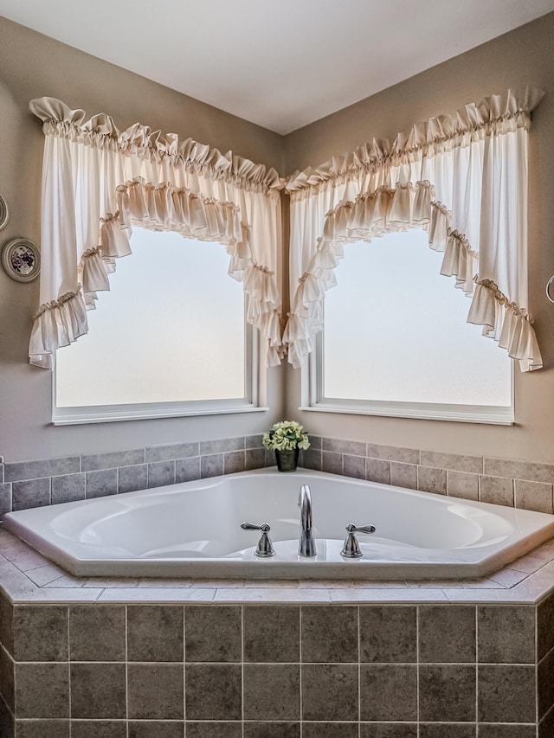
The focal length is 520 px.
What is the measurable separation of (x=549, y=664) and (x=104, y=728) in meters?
1.24

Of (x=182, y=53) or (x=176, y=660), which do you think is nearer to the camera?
(x=176, y=660)

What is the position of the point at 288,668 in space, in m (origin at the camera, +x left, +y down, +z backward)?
(-0.03, 0.81, -1.42)

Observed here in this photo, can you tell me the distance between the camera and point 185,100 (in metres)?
2.79

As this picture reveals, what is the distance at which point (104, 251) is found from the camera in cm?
232

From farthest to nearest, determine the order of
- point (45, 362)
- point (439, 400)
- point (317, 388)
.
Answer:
point (317, 388) > point (439, 400) > point (45, 362)

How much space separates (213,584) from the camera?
1562mm

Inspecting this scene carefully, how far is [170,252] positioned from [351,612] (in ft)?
6.81

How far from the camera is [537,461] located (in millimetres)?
2193

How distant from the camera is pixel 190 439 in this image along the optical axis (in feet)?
9.29

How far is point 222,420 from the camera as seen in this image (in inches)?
117

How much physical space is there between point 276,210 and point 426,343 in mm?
1217

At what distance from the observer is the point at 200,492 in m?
2.65

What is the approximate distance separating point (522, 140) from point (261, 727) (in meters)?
2.32

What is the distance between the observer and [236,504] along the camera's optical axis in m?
2.78

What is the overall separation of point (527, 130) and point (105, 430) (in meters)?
2.28

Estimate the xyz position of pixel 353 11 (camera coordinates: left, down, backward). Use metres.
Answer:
(-0.31, -1.47, -2.15)

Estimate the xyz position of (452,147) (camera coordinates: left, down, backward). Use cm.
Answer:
(-79, -100, -238)

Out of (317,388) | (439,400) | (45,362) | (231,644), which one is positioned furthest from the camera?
(317,388)

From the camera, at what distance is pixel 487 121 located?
226cm

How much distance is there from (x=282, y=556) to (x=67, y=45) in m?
2.37

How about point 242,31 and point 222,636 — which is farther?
point 242,31

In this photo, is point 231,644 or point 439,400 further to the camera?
point 439,400
